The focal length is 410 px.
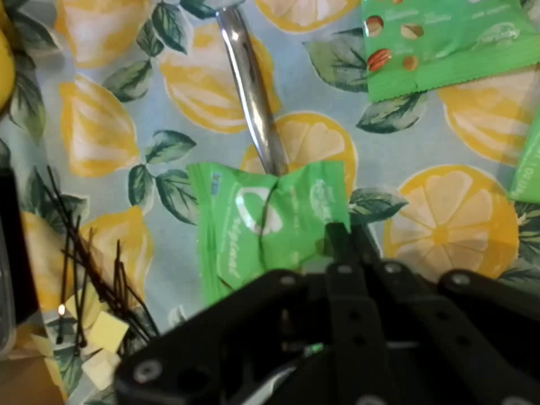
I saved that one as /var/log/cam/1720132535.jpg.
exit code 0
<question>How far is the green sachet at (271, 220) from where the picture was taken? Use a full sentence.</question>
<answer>The image puts the green sachet at (271, 220) at a depth of 17.4 cm.</answer>
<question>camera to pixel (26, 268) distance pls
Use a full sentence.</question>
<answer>The distance between the camera and pixel (26, 268) comes out to 31.4 cm.</answer>
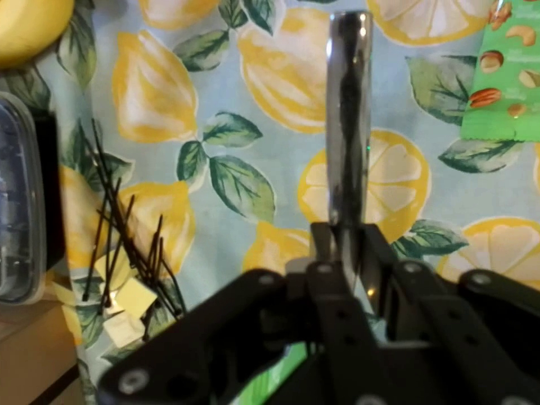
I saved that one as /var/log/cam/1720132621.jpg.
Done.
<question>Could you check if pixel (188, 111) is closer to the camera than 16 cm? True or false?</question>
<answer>False.</answer>
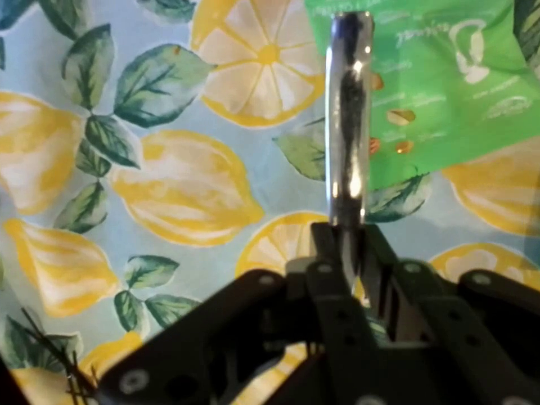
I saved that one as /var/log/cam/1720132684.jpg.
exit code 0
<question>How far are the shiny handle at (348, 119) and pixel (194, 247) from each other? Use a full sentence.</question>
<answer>The vector from the shiny handle at (348, 119) to pixel (194, 247) has a length of 12.9 cm.</answer>
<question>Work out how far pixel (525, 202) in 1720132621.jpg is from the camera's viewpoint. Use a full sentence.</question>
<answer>Pixel (525, 202) in 1720132621.jpg is at a depth of 23.1 cm.</answer>
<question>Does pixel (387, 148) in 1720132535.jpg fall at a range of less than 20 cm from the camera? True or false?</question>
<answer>False.</answer>
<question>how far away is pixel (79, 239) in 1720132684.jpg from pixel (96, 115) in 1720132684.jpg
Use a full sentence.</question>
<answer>Measured in 3D, the distance from pixel (96, 115) in 1720132684.jpg to pixel (79, 239) in 1720132684.jpg is 7.6 cm.</answer>
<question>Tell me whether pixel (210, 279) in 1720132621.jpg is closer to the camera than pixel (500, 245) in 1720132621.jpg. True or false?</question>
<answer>False.</answer>
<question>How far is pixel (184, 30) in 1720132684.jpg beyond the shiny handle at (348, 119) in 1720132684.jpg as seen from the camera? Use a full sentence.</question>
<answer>Behind the shiny handle at (348, 119) in 1720132684.jpg, at a greater camera distance, sits pixel (184, 30) in 1720132684.jpg, by 5.0 cm.</answer>
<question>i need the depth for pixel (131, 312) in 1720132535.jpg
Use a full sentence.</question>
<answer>From the lens, pixel (131, 312) in 1720132535.jpg is about 30.7 cm away.</answer>
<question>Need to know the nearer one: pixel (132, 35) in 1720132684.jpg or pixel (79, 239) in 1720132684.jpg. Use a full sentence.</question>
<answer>Of pixel (132, 35) in 1720132684.jpg and pixel (79, 239) in 1720132684.jpg, nearest the camera position is pixel (132, 35) in 1720132684.jpg.</answer>
